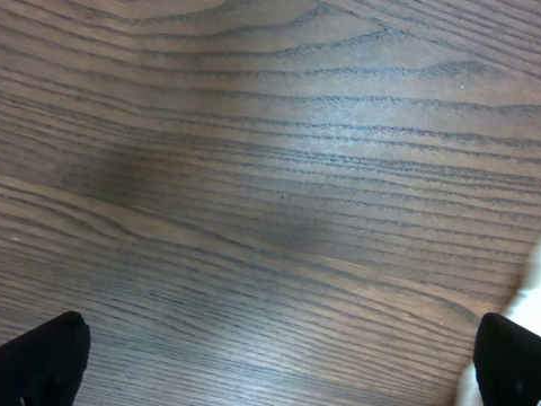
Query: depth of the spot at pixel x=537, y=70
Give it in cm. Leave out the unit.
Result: 18.3
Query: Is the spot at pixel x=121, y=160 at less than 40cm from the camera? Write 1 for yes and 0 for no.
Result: 1
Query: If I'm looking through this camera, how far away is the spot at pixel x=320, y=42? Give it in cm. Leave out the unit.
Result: 17.7
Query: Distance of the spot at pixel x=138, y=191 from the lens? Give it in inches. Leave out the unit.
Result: 7.4
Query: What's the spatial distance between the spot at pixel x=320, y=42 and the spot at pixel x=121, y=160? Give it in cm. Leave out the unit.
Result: 11.4
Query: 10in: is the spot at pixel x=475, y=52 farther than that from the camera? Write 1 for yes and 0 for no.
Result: 0
